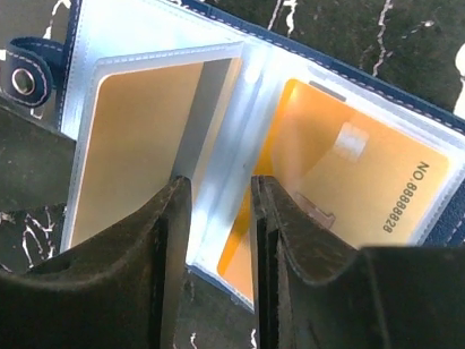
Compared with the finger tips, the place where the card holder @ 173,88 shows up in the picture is higher.
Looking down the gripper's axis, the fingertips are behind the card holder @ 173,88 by 0.7 cm.
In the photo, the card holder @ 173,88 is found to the left of the gripper.
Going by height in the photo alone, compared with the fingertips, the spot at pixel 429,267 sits lower.
